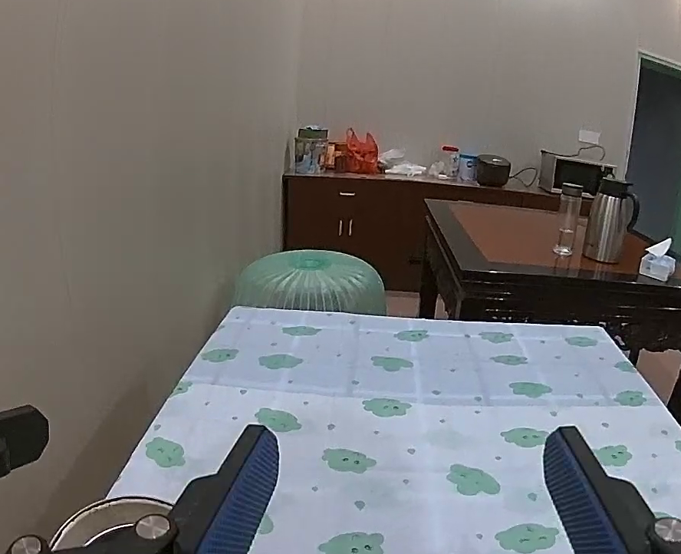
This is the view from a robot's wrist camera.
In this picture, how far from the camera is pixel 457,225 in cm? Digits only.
161
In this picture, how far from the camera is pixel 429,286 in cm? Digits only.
212
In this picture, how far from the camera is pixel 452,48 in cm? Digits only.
301
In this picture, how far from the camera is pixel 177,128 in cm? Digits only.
126
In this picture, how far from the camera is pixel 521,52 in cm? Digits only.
298
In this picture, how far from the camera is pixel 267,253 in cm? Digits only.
260
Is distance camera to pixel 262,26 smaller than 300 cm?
Yes.
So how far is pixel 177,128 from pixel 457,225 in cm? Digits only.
98
